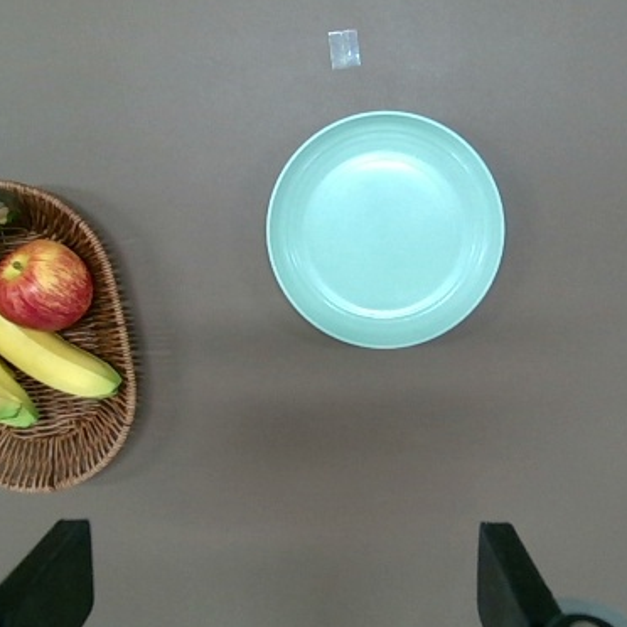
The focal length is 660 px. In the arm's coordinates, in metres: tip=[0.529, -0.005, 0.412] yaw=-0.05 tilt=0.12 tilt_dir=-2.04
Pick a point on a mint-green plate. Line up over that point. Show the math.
Mint-green plate: at (385, 213)
Spot straight below the gripper: (339, 268)
Offset right in the picture ≈ 0.039 m
Offset up in the picture ≈ 0.047 m
Picture right, in the arm's axes = (cos(yaw), sin(yaw)) = (cos(-0.05), sin(-0.05)) = (0.999, -0.050)
Picture up, in the arm's axes = (-sin(yaw), cos(yaw)) = (0.050, 0.999)
Move = offset right * picture right + offset up * picture up = 0.039 * (0.999, -0.050) + 0.047 * (0.050, 0.999) = (0.041, 0.045) m
Goal = tip + move = (0.529, -0.005) + (0.041, 0.045) = (0.570, 0.040) m
Distance to move = sqrt(0.041^2 + 0.045^2) = 0.061 m
Already lined up (within 0.02 m)? 0.061 >= 0.02, so no
